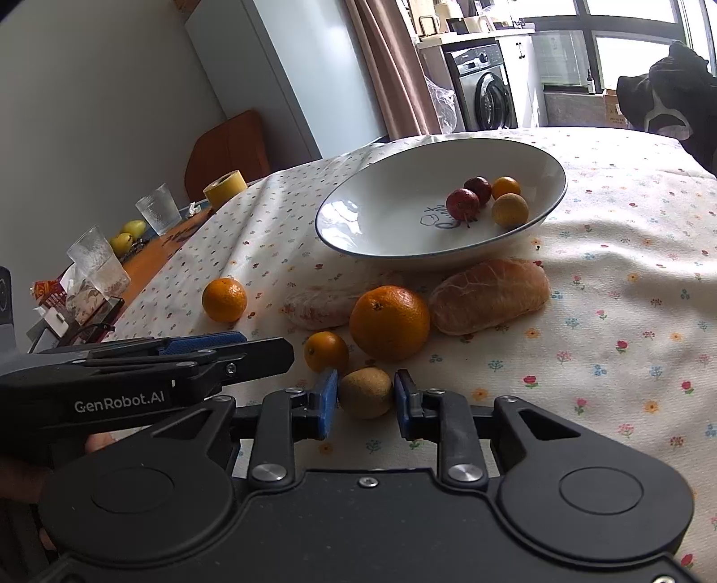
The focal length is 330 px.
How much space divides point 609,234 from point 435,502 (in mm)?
234

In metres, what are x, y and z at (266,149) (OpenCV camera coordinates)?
(-0.391, -0.562, 1.159)

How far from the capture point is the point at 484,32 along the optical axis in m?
1.345

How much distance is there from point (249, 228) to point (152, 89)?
1.188 metres

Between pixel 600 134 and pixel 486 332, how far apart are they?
375 mm

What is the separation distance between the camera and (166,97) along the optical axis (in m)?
1.004

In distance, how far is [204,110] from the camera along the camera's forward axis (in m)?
1.144

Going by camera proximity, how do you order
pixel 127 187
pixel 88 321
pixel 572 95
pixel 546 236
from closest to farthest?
1. pixel 546 236
2. pixel 88 321
3. pixel 127 187
4. pixel 572 95

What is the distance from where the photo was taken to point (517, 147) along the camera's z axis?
0.267 m

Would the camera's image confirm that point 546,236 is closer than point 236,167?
Yes

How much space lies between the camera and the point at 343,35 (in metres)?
0.915

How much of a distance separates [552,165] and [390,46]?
1.112m

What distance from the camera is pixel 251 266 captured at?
33.5 centimetres

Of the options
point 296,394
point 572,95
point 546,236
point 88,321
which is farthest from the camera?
point 572,95

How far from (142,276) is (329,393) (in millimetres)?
524

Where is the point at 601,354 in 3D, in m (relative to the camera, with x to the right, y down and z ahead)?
(0.119, 0.030, 0.138)

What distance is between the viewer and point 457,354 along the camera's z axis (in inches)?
6.86

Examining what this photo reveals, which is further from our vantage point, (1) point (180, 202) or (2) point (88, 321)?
(1) point (180, 202)

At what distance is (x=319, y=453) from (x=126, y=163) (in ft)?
4.539

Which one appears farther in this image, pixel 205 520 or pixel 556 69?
pixel 556 69

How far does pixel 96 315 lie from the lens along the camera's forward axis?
17.32 inches

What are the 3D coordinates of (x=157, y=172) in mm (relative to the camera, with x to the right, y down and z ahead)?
(-860, -500, 1098)

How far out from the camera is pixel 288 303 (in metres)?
0.227
